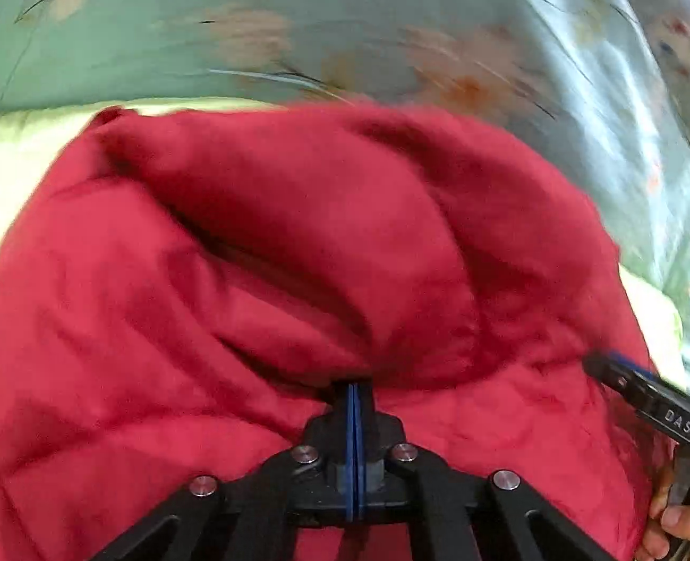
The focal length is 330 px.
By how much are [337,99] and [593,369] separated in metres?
0.24

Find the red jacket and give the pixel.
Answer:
[267, 284]

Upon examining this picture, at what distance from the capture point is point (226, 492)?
2.42 inches

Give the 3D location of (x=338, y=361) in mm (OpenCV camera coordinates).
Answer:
(-2, 26, 103)

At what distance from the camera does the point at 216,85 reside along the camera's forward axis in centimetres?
17.3

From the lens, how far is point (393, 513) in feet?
0.20

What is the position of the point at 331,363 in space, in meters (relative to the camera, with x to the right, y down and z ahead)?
(-0.004, 0.026, 0.102)

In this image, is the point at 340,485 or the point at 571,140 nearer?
the point at 340,485

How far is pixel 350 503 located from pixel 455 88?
227mm

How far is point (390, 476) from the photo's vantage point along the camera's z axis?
0.230ft

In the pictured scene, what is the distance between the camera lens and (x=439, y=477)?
6.4 cm

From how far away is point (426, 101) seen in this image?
7.62 inches

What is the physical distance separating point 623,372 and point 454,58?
22.4cm

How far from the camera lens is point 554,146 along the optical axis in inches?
8.21

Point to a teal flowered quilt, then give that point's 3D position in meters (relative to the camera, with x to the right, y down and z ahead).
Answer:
(309, 24), at (-0.021, -0.150, 0.147)

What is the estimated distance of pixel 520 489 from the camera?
0.06m

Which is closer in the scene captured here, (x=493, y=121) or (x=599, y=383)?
(x=599, y=383)

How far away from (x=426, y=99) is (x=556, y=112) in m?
0.10

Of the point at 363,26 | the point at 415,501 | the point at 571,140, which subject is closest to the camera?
the point at 415,501
